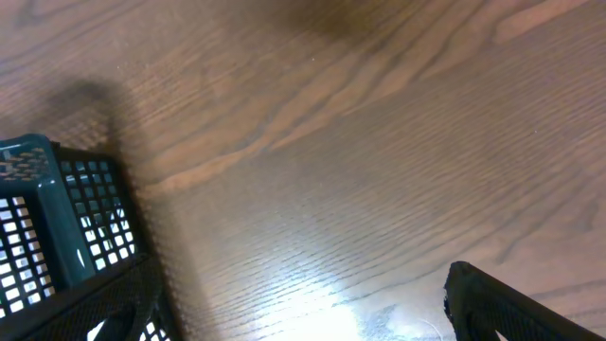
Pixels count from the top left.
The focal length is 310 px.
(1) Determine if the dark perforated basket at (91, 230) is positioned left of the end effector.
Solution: yes
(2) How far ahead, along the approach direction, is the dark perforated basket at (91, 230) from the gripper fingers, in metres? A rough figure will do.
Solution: About 0.14 m.
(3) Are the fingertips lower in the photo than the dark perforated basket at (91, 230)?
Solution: Yes.
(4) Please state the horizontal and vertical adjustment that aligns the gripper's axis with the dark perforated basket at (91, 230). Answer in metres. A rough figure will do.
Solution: Left 0.17 m; down 0.08 m.
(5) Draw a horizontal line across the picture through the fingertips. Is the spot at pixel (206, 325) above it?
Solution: No.
